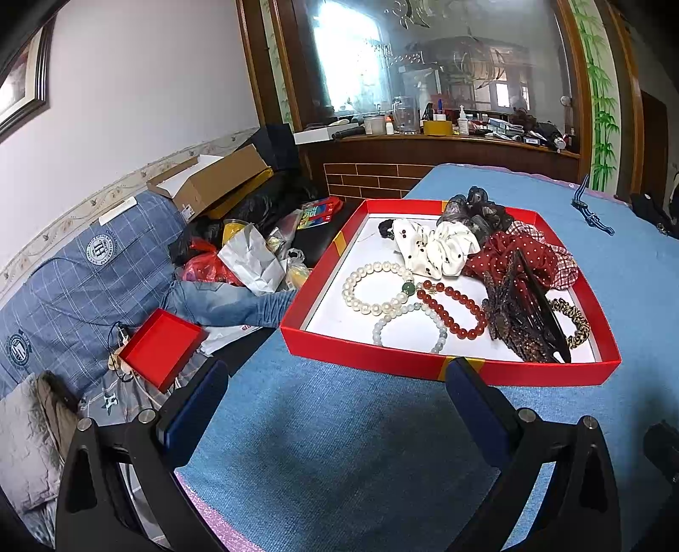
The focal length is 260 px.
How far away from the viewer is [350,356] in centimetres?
17.4

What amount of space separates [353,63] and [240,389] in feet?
4.457

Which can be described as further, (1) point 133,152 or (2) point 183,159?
(2) point 183,159

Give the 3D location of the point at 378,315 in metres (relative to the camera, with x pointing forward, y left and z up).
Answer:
(0.216, -0.034, -0.026)

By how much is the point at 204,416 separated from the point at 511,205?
522mm

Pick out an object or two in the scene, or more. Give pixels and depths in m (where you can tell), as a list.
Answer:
- small red box (161,347): 0.660 m
- pearl bracelet (374,289)
- pale bead bracelet (409,329)
- white dotted scrunchie (432,249): 0.235 m
- red tray (374,361): 0.169 m
- red bead bracelet (456,307)

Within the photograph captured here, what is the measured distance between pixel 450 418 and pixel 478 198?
247 millimetres

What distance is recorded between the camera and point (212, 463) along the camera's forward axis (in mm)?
128

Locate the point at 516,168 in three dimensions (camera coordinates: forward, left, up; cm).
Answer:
(66.1, -60.1, 38.7)

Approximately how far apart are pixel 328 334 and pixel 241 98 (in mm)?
1655

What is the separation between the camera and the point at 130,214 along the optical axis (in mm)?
794

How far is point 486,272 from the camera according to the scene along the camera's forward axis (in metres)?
0.205

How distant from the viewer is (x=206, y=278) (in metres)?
0.778

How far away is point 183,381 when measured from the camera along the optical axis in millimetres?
596

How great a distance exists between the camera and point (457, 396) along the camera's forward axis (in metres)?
0.095

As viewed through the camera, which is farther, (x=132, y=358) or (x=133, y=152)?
(x=133, y=152)

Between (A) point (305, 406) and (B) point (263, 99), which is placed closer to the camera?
(A) point (305, 406)

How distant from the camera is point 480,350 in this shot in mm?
169
